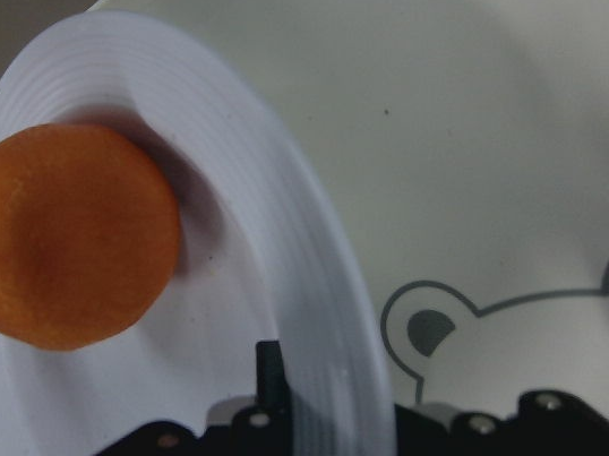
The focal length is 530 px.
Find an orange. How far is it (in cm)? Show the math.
Position in the image: (57, 224)
Edge pixels: (9, 137), (108, 335)
Size in the image = √((108 − 9)² + (335 − 137)²) = 221 px
True size ≈ 7.9 cm
Distance from the camera = focal length × true size / size in the image = 530 × 7.9 / 221 = 18.9 cm
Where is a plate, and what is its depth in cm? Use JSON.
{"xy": [267, 269], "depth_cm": 14.9}
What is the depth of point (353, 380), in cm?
13.2
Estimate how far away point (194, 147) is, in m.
0.164
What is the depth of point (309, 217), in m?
0.139
